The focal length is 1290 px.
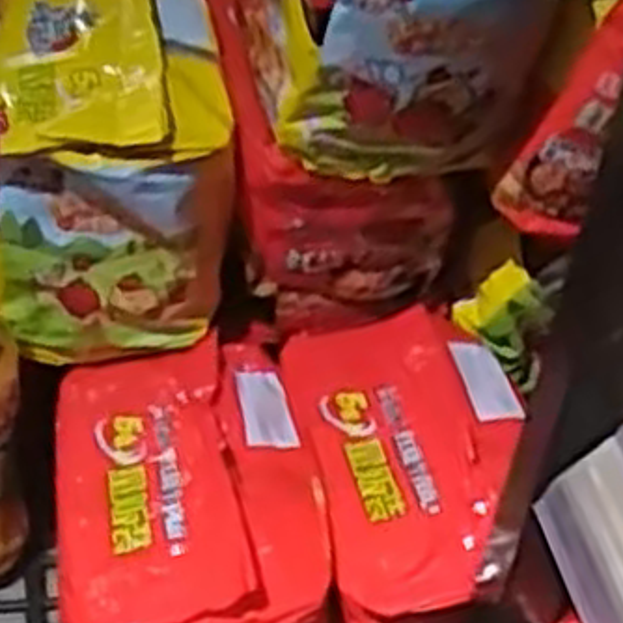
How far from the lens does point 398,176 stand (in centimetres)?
69.1

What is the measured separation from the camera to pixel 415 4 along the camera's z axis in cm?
59.4

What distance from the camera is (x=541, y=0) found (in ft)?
2.012

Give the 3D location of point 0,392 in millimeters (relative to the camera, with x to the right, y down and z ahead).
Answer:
(-165, 43, 676)

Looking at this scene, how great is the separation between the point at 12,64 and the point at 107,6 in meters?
0.071

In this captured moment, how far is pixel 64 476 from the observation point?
27.03 inches

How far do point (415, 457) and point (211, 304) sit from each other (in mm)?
142

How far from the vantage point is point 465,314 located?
2.604 feet

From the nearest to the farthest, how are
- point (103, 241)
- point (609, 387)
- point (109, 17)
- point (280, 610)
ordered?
point (609, 387) → point (280, 610) → point (103, 241) → point (109, 17)

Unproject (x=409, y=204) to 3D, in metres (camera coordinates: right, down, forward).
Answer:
(0.054, -0.059, 0.722)

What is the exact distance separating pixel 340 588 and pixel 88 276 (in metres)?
0.213

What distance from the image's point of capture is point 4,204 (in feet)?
2.211

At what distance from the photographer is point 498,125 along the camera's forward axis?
0.685 metres

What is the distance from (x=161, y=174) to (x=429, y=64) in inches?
5.71

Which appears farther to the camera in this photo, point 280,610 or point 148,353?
point 148,353

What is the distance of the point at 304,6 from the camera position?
0.621m

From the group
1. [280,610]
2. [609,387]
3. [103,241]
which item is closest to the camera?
[609,387]

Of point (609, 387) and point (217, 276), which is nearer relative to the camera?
point (609, 387)

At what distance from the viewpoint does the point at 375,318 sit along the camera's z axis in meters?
0.771

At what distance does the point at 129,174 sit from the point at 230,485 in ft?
0.553

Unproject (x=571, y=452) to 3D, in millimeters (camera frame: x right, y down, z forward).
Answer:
(106, 58, 542)

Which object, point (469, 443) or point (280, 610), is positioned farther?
point (469, 443)

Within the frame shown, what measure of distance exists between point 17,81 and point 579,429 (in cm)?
38.8
